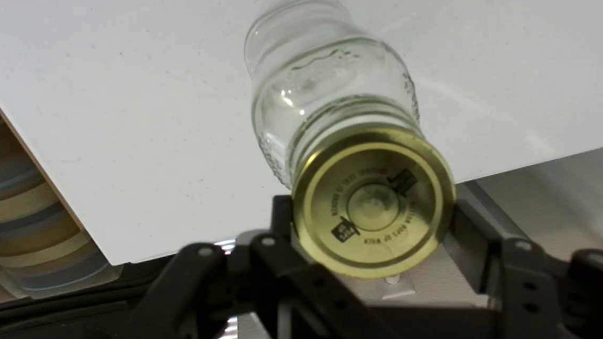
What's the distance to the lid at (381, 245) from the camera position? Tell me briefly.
Its depth is about 15 cm.
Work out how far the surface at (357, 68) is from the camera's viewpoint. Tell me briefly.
Estimated at 18 cm.
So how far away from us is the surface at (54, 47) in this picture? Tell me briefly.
That's 28 cm.
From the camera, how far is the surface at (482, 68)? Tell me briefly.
Roughly 34 cm.
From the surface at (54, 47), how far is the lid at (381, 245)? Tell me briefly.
About 27 cm.
